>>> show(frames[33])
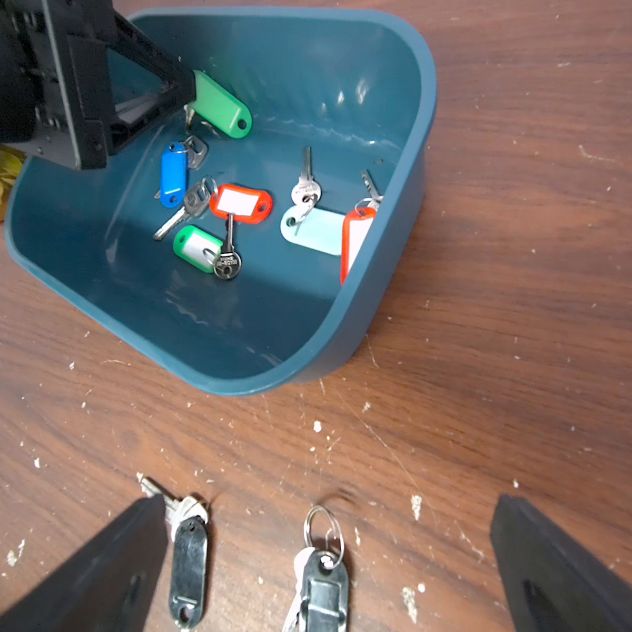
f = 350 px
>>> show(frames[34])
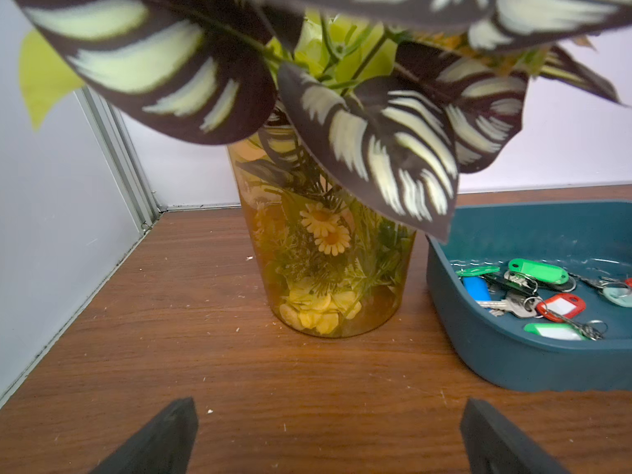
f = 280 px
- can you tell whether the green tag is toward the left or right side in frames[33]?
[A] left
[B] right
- [A] left
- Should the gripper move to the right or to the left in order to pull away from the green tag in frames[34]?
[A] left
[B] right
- [A] left
